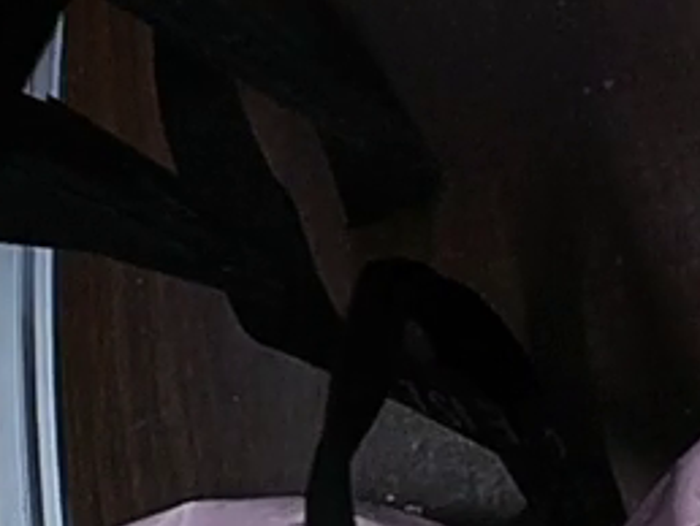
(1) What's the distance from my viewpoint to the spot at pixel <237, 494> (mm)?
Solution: About 242 millimetres from the camera.
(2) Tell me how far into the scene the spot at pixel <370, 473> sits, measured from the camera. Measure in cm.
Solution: I'd say 22.0 centimetres.
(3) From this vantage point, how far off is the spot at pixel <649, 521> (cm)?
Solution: Roughly 13.1 centimetres.
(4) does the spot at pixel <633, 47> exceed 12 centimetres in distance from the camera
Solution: Yes
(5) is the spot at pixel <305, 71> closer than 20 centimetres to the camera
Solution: Yes
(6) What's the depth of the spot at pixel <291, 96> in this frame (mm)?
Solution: It's 138 millimetres away.
